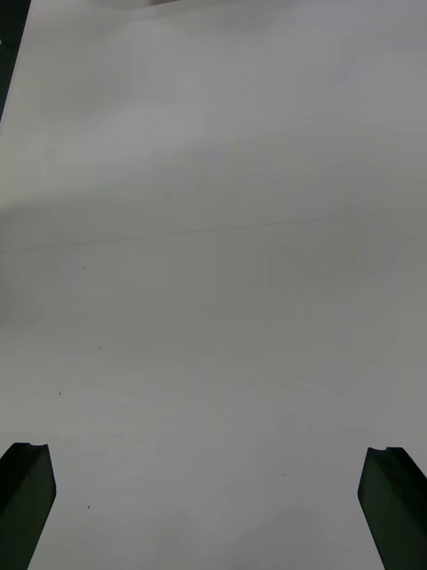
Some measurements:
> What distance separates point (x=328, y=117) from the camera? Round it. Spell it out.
forty-eight centimetres
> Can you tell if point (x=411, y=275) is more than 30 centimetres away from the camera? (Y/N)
Y
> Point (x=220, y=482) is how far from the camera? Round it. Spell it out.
thirty-four centimetres
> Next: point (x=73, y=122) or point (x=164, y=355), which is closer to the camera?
point (x=164, y=355)
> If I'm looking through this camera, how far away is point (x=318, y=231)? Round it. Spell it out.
forty-two centimetres
